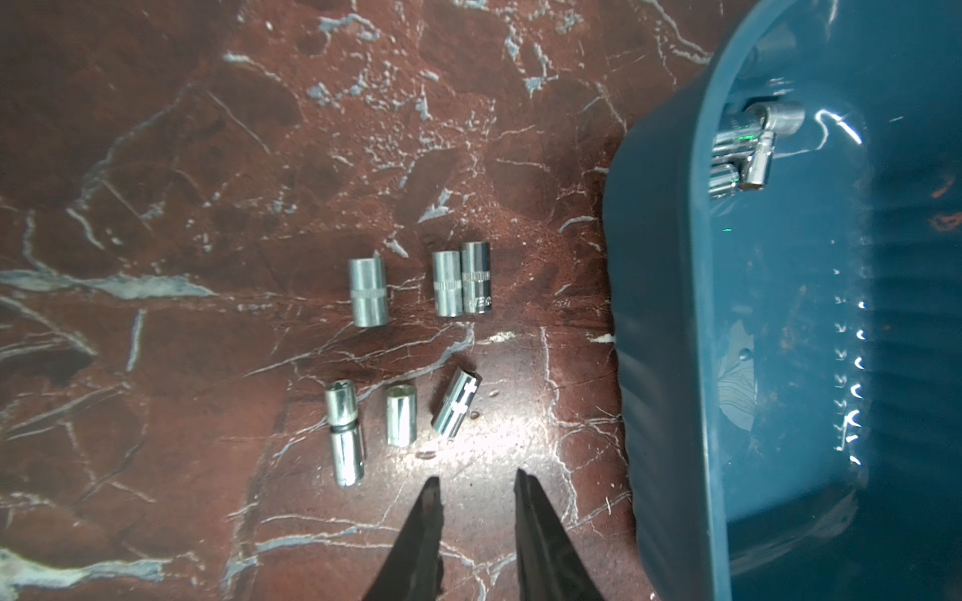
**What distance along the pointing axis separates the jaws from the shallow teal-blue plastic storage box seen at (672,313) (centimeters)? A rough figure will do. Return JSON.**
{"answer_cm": 2}

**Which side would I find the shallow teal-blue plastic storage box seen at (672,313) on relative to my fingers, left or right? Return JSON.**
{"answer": "right"}

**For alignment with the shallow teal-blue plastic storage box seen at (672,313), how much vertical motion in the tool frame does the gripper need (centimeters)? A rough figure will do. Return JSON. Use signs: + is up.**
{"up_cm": 4}

